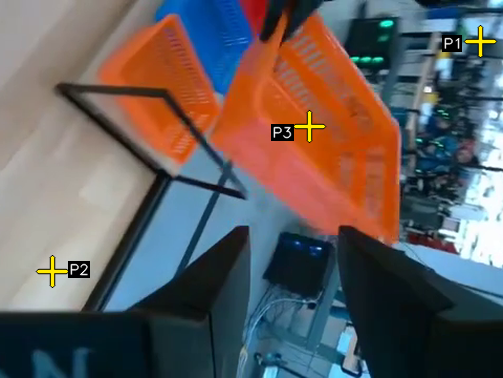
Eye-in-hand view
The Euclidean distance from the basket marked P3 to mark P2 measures 0.37 meters.
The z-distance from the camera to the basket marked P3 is 0.32 meters.
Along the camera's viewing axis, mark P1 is 3.38 meters out.
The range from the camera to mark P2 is 0.44 meters.
